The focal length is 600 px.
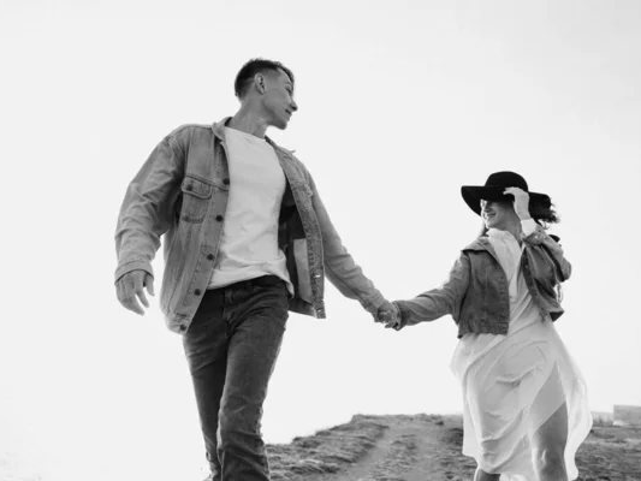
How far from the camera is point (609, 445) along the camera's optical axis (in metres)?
12.8

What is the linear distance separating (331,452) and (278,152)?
6212mm

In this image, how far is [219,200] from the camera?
303cm

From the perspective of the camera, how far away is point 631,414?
105 ft

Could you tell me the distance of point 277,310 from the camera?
9.21ft

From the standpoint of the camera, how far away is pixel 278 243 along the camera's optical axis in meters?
3.25

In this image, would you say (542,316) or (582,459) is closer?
(542,316)

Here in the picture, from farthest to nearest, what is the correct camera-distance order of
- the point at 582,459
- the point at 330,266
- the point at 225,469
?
1. the point at 582,459
2. the point at 330,266
3. the point at 225,469

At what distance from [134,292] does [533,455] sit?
2.87 metres

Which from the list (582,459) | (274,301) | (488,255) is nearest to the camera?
(274,301)

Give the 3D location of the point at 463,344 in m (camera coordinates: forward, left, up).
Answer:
(4.40, -1.05, -0.76)

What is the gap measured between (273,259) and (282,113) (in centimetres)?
106

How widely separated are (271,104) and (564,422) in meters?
2.83

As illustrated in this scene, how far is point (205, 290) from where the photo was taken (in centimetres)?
280

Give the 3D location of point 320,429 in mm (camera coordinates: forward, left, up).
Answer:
(12519, 4, -3979)

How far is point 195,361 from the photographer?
284 cm

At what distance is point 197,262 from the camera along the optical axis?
2840 mm

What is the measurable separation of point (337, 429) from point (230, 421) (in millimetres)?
11416

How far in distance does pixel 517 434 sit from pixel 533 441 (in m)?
0.11

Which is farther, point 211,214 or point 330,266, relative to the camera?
point 330,266

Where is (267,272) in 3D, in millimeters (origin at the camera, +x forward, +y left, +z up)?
(2844, 254, -152)

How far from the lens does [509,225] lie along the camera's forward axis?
476cm

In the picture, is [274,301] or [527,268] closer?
[274,301]
